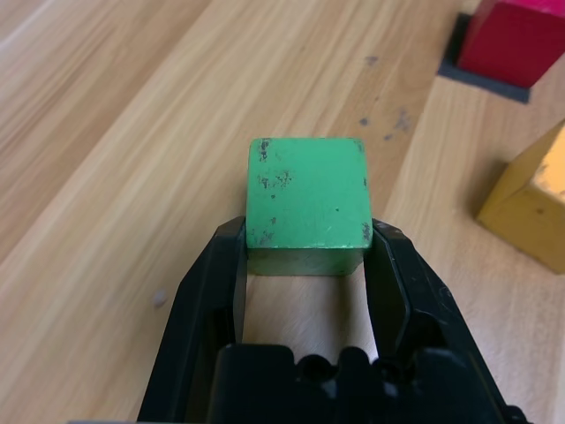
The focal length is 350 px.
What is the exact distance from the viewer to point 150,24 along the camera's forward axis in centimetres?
20.4

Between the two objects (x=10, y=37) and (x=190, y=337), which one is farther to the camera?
(x=10, y=37)

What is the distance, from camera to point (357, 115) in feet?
0.573

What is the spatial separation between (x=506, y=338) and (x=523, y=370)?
0.038ft

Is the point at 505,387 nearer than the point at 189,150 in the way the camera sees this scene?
Yes

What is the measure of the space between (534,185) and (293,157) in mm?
83

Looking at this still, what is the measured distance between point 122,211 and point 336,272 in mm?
99

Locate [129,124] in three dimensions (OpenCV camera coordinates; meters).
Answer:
(-0.078, -0.046, 0.175)

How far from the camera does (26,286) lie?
143 millimetres

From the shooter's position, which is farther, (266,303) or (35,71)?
(35,71)

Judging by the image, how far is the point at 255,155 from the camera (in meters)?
0.110

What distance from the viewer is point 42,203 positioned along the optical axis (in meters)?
0.158

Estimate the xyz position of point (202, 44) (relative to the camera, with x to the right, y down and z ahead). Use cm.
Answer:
(-4.6, -9.8, 19.7)

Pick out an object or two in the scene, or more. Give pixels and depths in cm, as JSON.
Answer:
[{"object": "green block", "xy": [308, 200], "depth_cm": 10.5}]

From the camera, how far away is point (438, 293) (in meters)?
0.082

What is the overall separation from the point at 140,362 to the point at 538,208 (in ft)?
0.510

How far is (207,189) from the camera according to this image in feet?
0.522

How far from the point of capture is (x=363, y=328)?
133 mm
